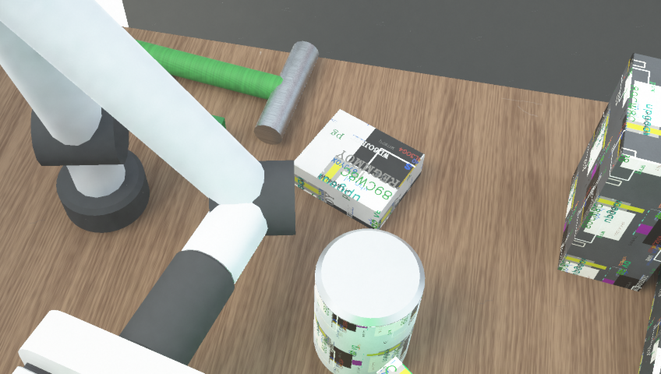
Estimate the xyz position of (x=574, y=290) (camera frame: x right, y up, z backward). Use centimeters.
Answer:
(20.1, -8.5, -64.4)

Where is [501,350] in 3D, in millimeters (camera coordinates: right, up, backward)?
(134, -128, -613)

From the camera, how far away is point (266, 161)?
0.565 m

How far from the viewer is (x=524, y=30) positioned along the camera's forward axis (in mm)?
1178

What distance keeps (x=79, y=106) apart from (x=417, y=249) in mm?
296

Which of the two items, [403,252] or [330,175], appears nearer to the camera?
[403,252]

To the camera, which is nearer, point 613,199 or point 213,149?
point 213,149

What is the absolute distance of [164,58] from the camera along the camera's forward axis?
2.446ft

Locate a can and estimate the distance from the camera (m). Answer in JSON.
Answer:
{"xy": [365, 301], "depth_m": 0.512}

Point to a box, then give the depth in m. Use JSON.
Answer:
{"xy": [620, 186], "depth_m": 0.548}

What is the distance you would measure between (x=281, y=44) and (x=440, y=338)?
78.8cm

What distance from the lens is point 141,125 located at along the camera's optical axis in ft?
1.544

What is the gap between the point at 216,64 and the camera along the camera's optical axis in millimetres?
741

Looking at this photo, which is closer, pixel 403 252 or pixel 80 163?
pixel 403 252

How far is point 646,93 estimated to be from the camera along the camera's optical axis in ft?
1.815

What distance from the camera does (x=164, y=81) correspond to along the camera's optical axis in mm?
469

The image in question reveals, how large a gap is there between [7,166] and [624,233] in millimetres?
523

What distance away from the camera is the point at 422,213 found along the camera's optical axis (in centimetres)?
68.3

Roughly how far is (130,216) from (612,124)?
0.391 m
